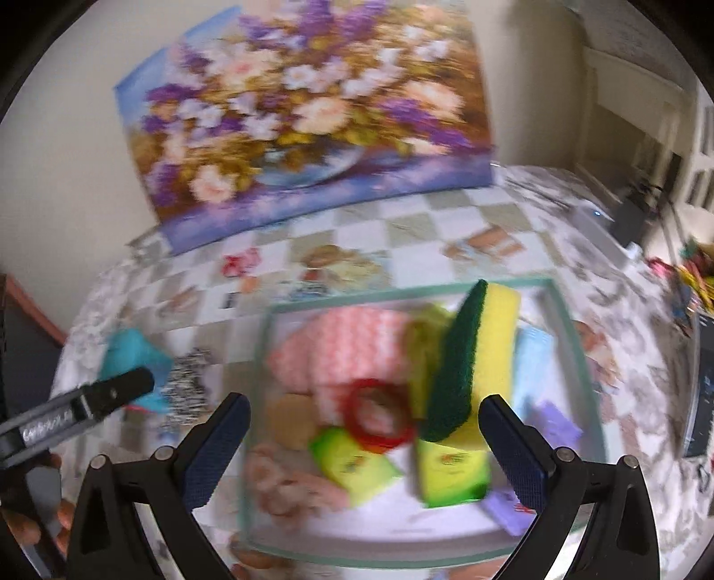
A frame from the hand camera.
Is the point at (347, 374) nearer the camera than the point at (204, 248), or is it the reverse?
Answer: The point at (347, 374).
The point at (382, 522) to the point at (390, 198), how far? Measure in centimeters. Don't use digits.
Answer: Forty centimetres.
Under 30 centimetres from the camera, the point at (455, 524)?
Answer: Yes.
